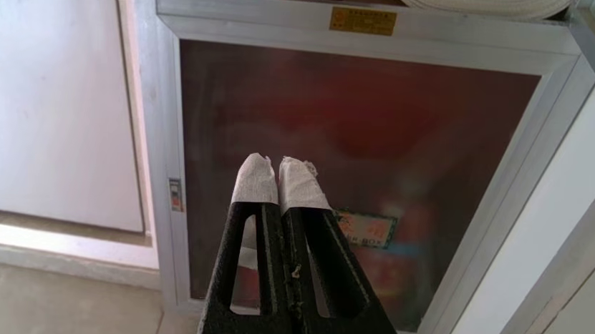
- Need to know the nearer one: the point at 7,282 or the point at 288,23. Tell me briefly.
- That's the point at 288,23.
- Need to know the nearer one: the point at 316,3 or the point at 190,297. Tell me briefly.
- That's the point at 316,3.
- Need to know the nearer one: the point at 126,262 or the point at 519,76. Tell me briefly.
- That's the point at 519,76.
